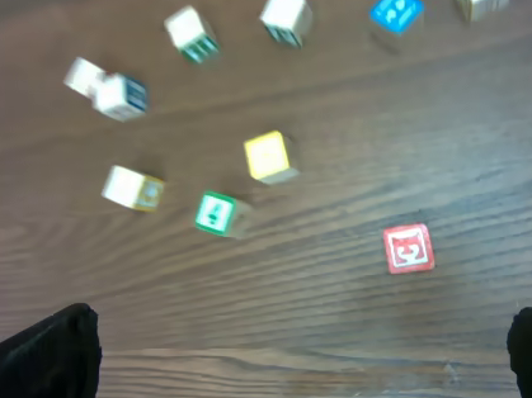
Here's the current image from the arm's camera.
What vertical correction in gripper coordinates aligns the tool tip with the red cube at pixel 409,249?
8.6 cm down.
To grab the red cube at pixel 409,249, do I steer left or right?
Right.
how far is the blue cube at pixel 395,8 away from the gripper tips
Approx. 27.7 cm.
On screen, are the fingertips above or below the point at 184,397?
Above.
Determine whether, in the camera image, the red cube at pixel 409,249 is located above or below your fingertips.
Above.
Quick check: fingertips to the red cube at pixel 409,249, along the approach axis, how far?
Approx. 15.8 cm.
